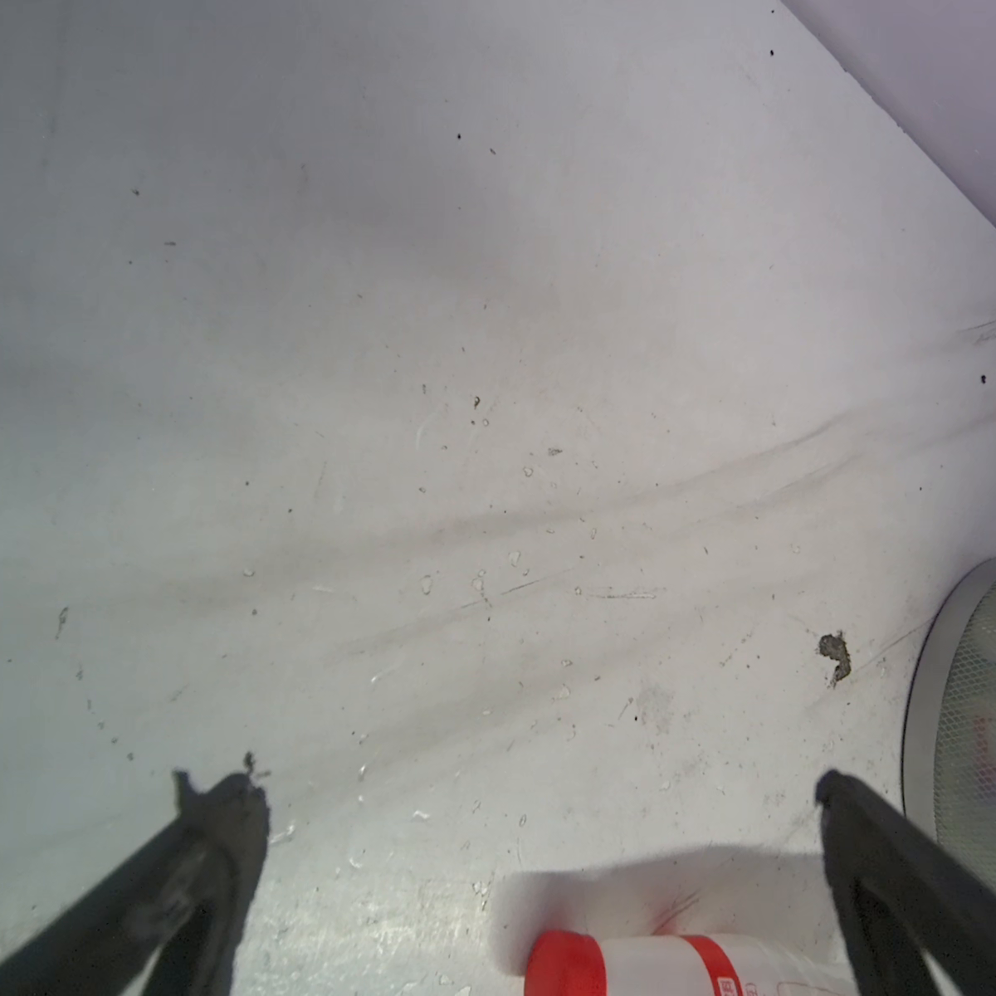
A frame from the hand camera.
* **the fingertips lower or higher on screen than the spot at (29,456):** Lower.
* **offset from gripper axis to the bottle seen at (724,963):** Right 6.8 cm, down 16.3 cm.
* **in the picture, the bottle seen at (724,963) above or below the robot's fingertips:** Below.
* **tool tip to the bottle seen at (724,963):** 18.4 cm.
